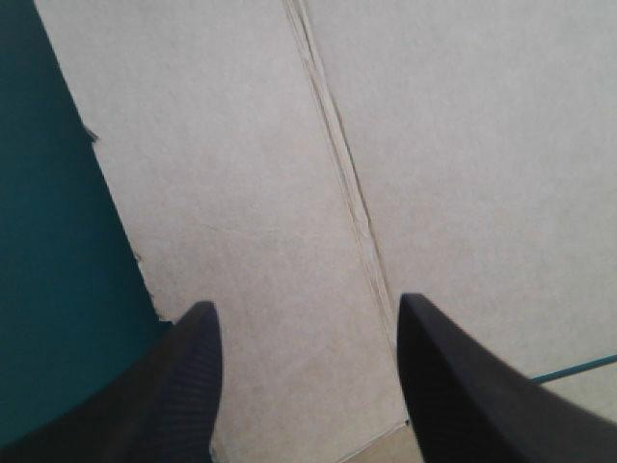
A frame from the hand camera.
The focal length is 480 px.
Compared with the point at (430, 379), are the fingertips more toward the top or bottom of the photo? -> Top
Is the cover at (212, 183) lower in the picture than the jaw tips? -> No
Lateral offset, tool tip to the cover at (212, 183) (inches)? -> Left 1.7in
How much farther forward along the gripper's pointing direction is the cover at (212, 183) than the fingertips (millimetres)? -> 112mm
